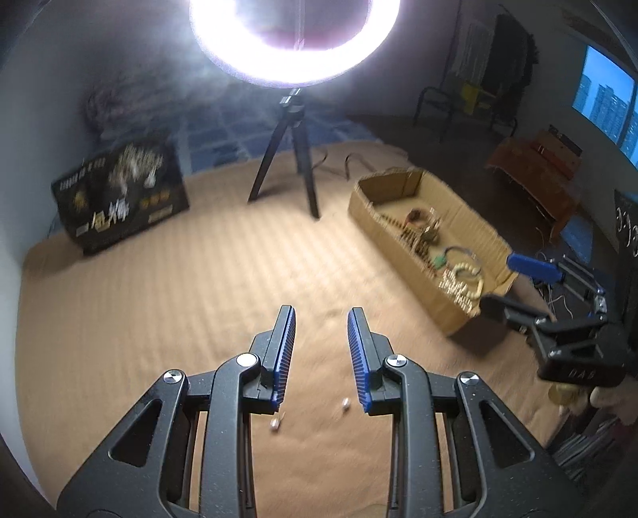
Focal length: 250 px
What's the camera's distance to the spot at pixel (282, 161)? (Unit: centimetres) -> ~51.0 cm
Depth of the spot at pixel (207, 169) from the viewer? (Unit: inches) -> ~19.6 in
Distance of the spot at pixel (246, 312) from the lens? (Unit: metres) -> ~0.282 m
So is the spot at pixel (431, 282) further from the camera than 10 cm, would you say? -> yes
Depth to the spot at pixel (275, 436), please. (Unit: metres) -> ~0.191 m
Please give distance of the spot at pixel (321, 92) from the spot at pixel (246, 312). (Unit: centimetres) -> ~165.1 cm
